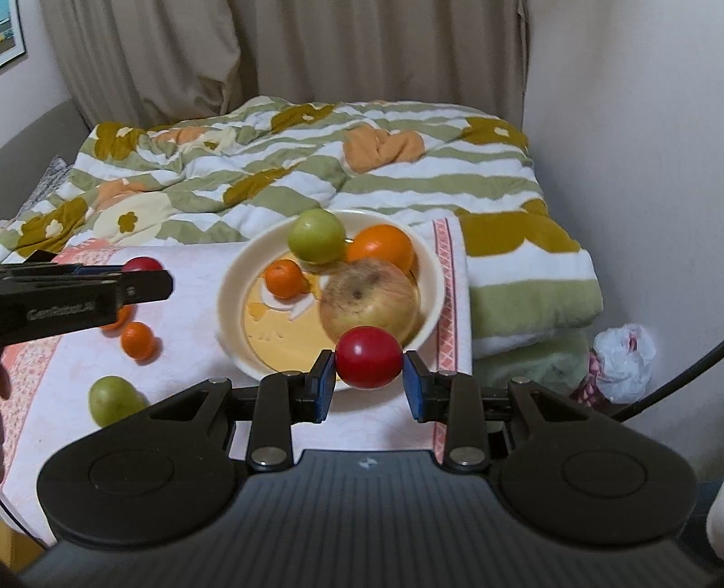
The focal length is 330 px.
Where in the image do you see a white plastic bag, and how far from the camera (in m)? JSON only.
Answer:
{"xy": [624, 362], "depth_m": 0.485}

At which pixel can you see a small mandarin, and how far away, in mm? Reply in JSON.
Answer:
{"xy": [284, 278], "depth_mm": 294}

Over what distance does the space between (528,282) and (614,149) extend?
46.5cm

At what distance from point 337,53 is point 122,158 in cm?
91.6

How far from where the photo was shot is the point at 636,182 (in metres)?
0.504

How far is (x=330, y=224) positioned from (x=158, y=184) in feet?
2.865

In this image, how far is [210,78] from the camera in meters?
1.095

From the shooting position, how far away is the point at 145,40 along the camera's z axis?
929 mm

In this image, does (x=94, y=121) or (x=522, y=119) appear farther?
(x=94, y=121)

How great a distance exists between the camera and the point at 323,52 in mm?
1139

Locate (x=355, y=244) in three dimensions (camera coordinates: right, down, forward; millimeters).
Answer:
(-9, -30, 297)

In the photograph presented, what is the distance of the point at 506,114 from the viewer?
1.150m

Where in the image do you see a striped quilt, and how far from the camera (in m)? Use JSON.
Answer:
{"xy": [316, 172], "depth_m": 0.751}

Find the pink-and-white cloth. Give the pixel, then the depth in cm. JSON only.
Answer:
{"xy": [190, 362], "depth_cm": 27.5}

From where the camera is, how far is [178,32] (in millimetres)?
925

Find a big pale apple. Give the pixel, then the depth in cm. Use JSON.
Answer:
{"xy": [368, 303], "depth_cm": 22.4}

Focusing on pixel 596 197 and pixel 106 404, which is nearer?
pixel 106 404

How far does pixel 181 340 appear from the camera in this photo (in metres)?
0.290

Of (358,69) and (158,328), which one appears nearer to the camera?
(158,328)

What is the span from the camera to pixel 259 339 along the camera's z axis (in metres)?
0.281

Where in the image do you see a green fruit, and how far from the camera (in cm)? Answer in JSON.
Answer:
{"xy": [316, 235], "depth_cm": 30.7}

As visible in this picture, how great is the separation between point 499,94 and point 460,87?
167mm

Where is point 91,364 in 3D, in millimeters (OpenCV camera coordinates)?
(-303, 95, 272)
